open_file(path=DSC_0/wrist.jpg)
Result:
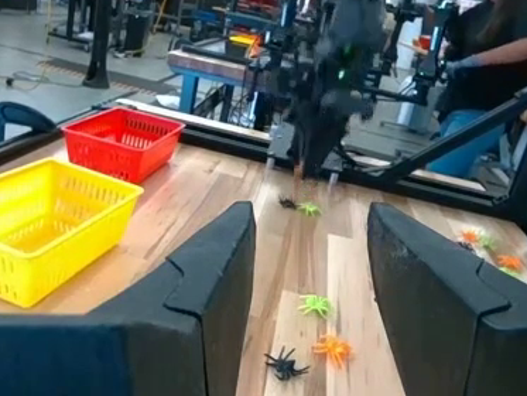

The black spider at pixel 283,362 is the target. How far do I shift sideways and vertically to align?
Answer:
left by 0.4 centimeters, down by 21.8 centimeters
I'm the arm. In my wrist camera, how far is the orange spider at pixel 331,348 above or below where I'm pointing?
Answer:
down by 22.8 centimeters
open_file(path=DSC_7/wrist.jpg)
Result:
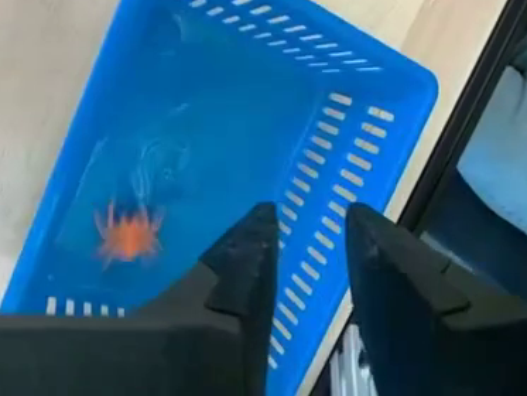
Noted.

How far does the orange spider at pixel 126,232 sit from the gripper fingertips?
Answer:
about 11.6 centimeters
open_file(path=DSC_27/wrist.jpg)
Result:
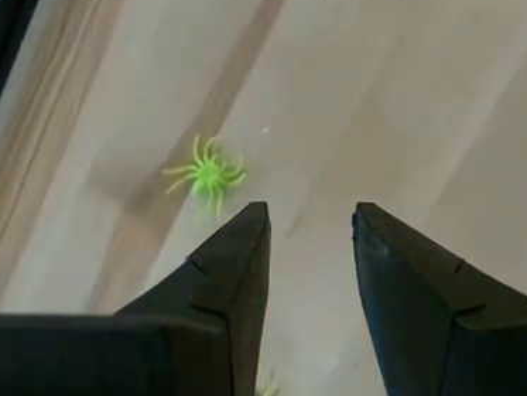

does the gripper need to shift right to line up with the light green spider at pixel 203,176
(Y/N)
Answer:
N
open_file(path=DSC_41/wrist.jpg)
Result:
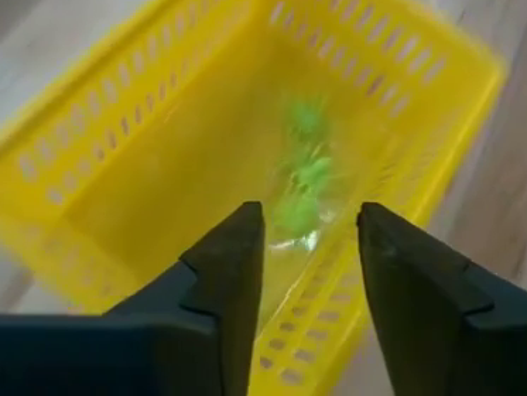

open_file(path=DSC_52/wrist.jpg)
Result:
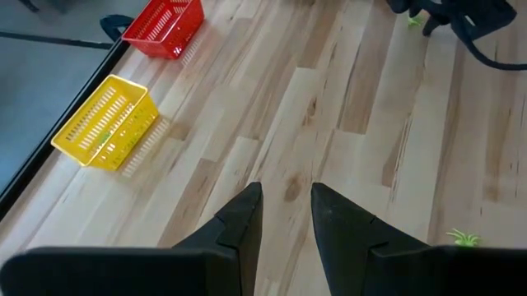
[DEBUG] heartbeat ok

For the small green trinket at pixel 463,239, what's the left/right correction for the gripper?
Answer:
right by 19.2 centimeters
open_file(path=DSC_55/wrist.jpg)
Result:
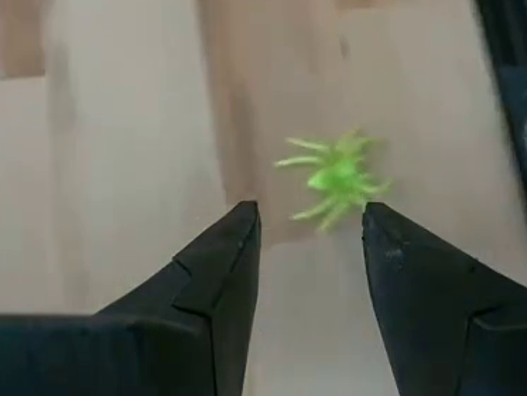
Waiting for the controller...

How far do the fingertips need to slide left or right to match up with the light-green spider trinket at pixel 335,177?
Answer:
right by 0.8 centimeters
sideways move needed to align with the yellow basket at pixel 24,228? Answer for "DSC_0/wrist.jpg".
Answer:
left by 24.9 centimeters
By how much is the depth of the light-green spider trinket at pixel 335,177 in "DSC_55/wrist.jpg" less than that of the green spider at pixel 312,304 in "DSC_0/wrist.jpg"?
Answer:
29.2 centimeters
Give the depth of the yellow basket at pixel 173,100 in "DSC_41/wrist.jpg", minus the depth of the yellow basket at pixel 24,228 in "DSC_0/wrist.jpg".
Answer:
-24.4 centimeters
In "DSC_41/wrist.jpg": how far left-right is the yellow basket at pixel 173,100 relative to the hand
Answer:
left by 5.3 centimeters
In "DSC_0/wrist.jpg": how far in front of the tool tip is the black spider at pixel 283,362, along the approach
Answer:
about 17.5 centimeters
